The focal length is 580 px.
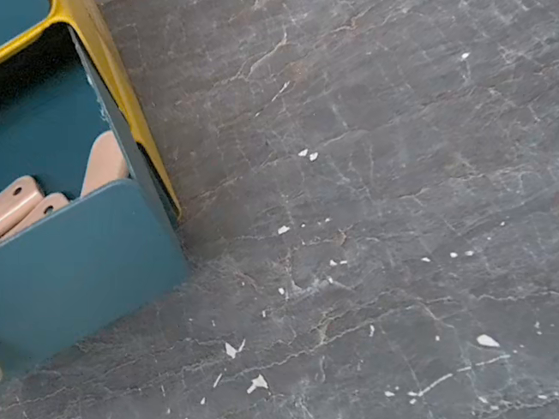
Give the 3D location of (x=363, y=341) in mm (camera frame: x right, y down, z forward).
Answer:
(42, 65, 302)

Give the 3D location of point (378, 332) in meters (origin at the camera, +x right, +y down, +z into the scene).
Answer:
(0.049, 0.061, 0.302)

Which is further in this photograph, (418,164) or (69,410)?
(418,164)

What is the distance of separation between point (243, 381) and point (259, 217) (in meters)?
0.099

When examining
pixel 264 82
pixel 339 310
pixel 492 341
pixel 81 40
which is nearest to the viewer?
pixel 81 40

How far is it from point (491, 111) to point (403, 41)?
0.262 feet

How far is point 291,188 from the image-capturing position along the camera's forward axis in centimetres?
36.5

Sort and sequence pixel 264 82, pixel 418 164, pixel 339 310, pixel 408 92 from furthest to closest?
1. pixel 264 82
2. pixel 408 92
3. pixel 418 164
4. pixel 339 310

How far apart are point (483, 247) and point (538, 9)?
0.529 feet

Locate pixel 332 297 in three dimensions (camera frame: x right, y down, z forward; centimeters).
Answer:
(2.7, 4.6, 31.9)

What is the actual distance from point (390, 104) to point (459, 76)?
0.042 metres

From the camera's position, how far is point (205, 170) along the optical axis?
15.35 inches

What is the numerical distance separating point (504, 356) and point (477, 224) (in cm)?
7.0

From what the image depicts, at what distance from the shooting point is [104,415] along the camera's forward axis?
308 mm

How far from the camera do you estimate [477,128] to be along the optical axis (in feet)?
1.179

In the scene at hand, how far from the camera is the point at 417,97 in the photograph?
15.03 inches

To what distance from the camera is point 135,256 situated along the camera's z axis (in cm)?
22.1

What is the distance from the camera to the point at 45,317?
22.2 cm

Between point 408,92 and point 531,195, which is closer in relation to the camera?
point 531,195

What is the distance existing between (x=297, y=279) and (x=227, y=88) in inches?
6.27

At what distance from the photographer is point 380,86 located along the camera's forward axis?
0.394 m

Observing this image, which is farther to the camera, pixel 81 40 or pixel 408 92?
pixel 408 92

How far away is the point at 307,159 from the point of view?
0.375 metres
